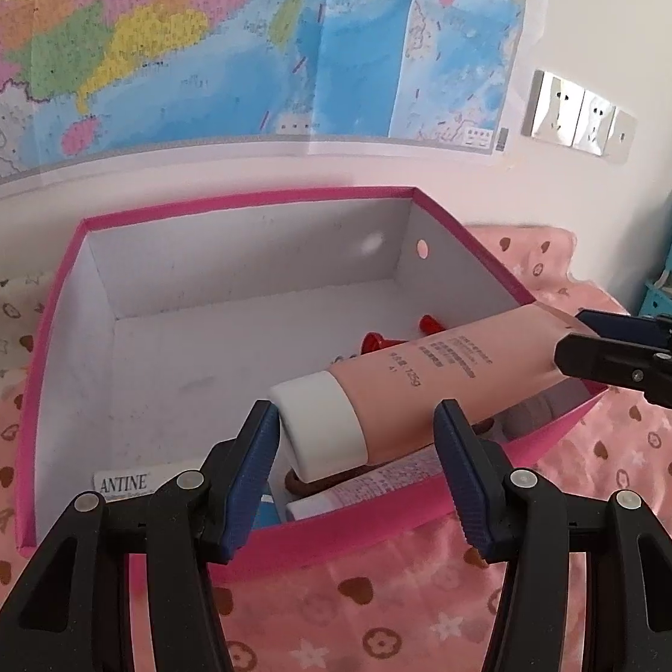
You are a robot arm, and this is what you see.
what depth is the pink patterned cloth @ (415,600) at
16.6cm

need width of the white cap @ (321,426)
2.3cm

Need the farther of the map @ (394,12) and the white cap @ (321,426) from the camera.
The map

